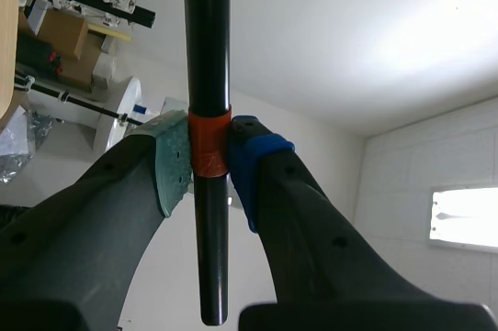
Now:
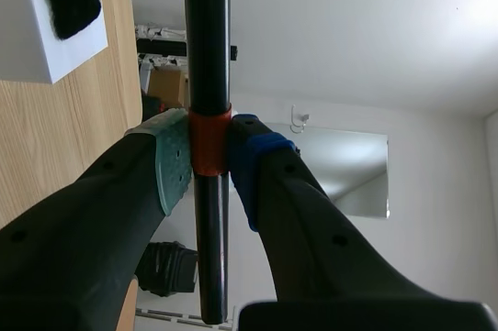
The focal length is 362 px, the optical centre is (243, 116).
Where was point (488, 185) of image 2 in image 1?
[354, 199]
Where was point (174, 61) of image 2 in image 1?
[78, 8]
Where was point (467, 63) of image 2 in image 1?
[369, 91]
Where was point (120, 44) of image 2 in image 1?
out of view
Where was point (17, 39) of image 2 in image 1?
out of view
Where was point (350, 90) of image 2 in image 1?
[259, 86]
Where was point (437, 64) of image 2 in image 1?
[344, 85]
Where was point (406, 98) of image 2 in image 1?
[308, 107]
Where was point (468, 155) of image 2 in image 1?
[345, 169]
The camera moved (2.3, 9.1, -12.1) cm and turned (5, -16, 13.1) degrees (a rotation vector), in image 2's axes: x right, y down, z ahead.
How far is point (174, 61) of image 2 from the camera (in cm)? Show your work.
Match in image 1: (78, 8)
Lens distortion: small
With the camera's turn undone = (78, 8) rotated by (-5, 16, -13.1) degrees = (176, 74)
Disparity in y = 74 − 61 = 13 px
Pixels from centre = 74 − 116 = -42 px
Depth = (focal length × move down − pixels from centre × move ahead) ÷ disparity = (362 × 9.1 − (-42) × (-12.1)) ÷ 13 = (3294.2 − 508.2) ÷ 13 = 2786 ÷ 13 = 214.3 cm
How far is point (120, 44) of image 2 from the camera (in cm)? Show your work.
Match in image 1: out of view, so can't triangulate
Depth ≈ 60.5 cm
